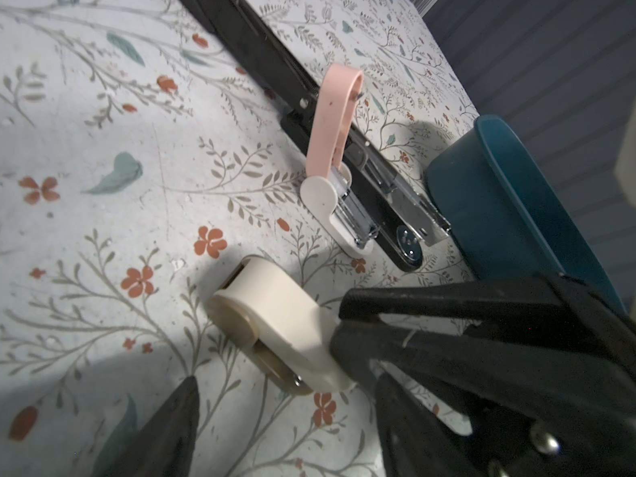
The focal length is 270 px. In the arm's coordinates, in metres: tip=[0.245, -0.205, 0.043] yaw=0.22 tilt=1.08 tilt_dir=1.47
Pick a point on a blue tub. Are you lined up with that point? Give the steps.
Blue tub: pixel (514, 230)
Where the gripper would land if lowered vertically: (245, 394)
Gap right in the image ~ 0.217 m
Gap up in the image ~ 0.115 m
Image right, in the arm's axes = (cos(yaw), sin(yaw)) = (cos(0.22), sin(0.22)) = (0.976, 0.218)
Image up, in the arm's axes = (-sin(yaw), cos(yaw)) = (-0.218, 0.976)
Move = gap right * image right + gap up * image up = 0.217 * (0.976, 0.218) + 0.115 * (-0.218, 0.976) = (0.187, 0.160) m
Goal = tip + move = (0.245, -0.205) + (0.187, 0.160) = (0.432, -0.045) m
Length of the move = sqrt(0.187**2 + 0.160**2) = 0.246 m
Lined up (within 0.02 m)? 0.246 >= 0.02, so no
